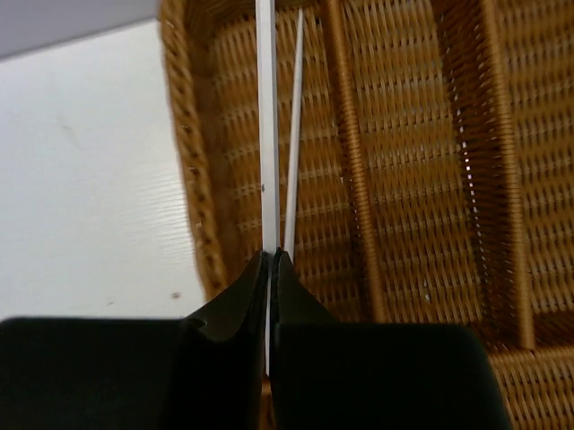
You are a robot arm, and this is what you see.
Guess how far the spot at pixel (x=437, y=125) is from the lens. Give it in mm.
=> 256 mm
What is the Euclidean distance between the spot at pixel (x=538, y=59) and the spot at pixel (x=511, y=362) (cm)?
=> 20.9 cm
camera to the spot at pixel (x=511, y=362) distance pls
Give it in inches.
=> 8.1 in
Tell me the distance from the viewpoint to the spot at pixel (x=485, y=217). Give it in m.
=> 0.238 m
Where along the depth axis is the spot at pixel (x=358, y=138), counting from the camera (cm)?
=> 20.7 cm
